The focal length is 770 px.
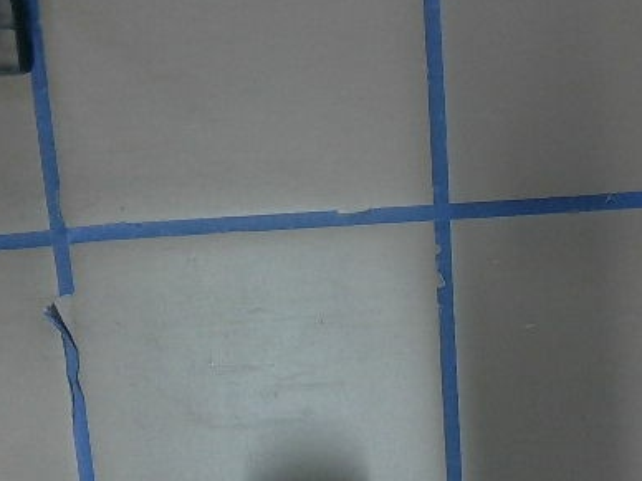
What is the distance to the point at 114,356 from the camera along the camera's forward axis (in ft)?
1.640

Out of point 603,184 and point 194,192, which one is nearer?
point 603,184

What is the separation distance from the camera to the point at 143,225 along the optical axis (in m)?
0.492

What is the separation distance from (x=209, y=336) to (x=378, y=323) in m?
0.108

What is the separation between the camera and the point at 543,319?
1.526 ft

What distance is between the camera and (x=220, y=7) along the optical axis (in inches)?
18.78

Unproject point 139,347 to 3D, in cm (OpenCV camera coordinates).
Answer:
(-11.5, 6.9, 49.8)

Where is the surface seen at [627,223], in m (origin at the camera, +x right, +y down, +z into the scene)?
(0.186, -0.010, 0.455)

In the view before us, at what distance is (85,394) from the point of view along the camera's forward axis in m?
0.504

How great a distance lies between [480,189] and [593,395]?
14.8 cm

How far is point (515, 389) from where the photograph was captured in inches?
18.51

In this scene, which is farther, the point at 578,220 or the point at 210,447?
the point at 210,447

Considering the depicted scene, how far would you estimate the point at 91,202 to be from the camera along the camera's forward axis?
0.495 m

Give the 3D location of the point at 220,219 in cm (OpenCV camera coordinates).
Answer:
(-6.2, -1.3, 48.6)

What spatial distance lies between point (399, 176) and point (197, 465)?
228 millimetres

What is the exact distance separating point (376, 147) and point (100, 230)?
180 mm

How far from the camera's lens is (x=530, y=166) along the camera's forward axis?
460 millimetres

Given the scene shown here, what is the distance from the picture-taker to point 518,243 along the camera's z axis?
0.464 meters

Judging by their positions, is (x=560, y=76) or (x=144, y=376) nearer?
(x=560, y=76)

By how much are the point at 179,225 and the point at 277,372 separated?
0.363 feet

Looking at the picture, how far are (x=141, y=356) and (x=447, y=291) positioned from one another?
7.85 inches
